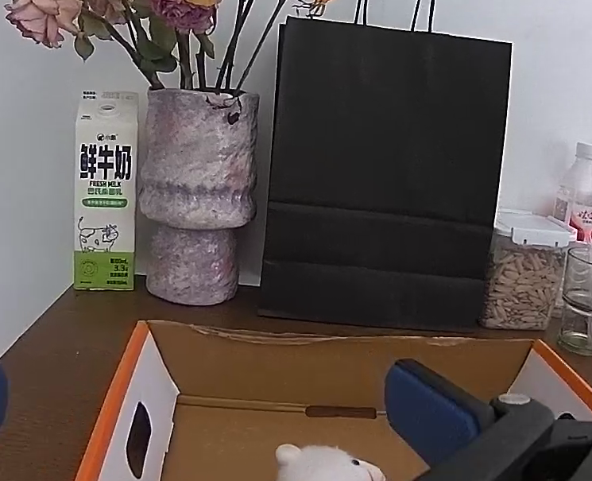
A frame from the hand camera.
Can you tell how far the surface at x=160, y=471 is from the camera?
a) 5.6 inches b) 9.0 inches c) 14.4 inches d) 3.5 inches
c
Depth reading at the surface at x=398, y=462?
a) 16.5 inches b) 27.6 inches c) 9.8 inches
a
In this picture, how far from the camera is the surface at x=454, y=14?
a) 85.5 inches b) 27.4 inches c) 15.5 inches d) 48.5 inches
b
